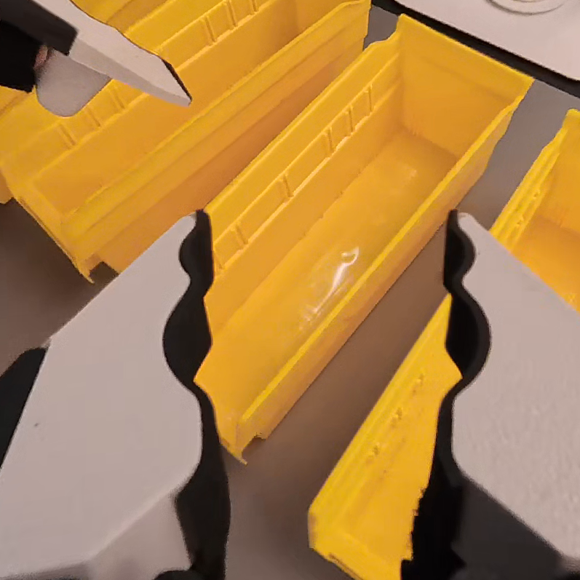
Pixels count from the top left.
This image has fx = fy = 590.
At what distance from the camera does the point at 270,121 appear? 445 millimeters.
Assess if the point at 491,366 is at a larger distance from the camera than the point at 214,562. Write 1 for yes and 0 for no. 0
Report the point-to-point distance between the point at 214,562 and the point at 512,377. 324 millimeters.
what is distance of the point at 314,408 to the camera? 398 millimeters.
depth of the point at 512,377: 84 millimeters.
